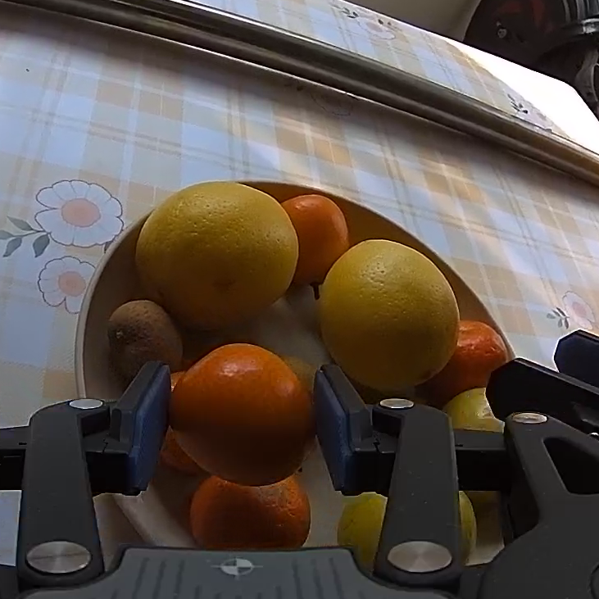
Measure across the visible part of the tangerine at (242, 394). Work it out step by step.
Physical size ≈ 3.4 cm
Opposite edges: (242, 343), (242, 486)
Apparent size = 486 - 343 = 143 px
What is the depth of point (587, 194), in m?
0.476
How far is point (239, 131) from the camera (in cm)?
34.5
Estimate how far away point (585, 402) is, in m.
0.142
